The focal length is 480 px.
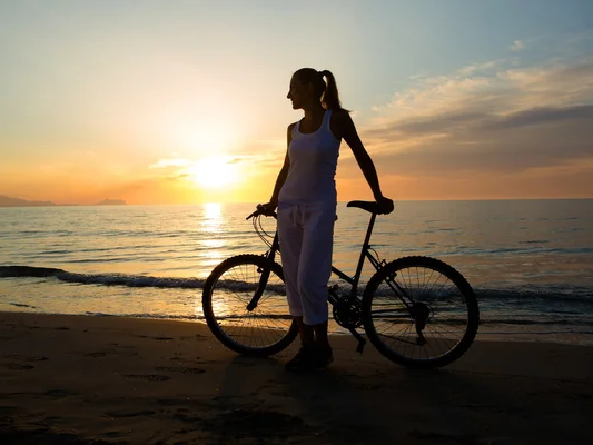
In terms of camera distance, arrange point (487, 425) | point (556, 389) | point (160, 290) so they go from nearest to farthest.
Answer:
point (487, 425) → point (556, 389) → point (160, 290)

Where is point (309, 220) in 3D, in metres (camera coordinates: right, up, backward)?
(0.11, 0.01, -3.94)

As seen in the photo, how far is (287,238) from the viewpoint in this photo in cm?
414

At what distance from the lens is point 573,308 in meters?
9.94

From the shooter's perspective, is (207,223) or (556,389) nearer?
(556,389)

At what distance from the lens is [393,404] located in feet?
10.8

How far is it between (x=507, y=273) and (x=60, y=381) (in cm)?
1637

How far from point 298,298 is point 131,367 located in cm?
158

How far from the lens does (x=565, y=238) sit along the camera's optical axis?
3422cm

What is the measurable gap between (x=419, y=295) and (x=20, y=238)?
40.1 m

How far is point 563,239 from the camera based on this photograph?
33449 mm

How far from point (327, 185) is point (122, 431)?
2260mm

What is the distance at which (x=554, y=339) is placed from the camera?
695 centimetres

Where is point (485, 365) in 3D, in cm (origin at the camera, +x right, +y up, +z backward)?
(178, -135, -460)

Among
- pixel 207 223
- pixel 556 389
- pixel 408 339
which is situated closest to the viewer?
pixel 556 389

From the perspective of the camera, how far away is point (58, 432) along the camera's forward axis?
8.68ft

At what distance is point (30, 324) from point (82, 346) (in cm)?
193

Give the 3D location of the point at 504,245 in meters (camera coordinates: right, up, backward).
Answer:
(12.56, -1.38, -29.52)

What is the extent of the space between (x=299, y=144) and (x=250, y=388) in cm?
193

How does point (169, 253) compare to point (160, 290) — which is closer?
point (160, 290)

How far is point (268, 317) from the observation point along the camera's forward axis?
237 inches

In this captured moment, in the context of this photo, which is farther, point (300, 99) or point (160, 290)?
point (160, 290)

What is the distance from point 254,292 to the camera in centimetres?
490
